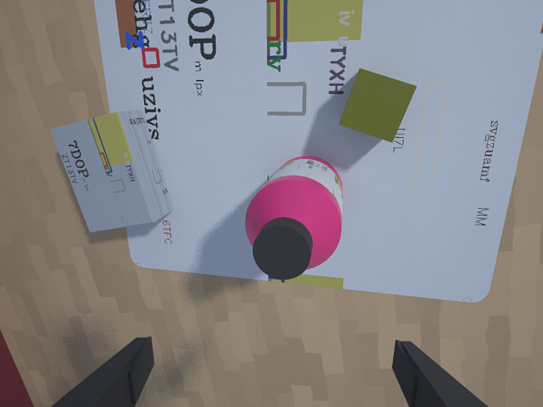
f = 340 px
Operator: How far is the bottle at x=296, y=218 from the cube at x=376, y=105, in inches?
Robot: Roughly 3.8 in.
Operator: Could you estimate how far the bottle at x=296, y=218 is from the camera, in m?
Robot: Around 0.182 m.
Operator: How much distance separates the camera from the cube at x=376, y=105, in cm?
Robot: Approximately 22.0 cm.
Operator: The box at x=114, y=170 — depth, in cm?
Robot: That's 27.6 cm.
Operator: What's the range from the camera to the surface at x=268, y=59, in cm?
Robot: Depth: 26.0 cm.
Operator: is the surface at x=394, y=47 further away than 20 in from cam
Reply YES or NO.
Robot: NO
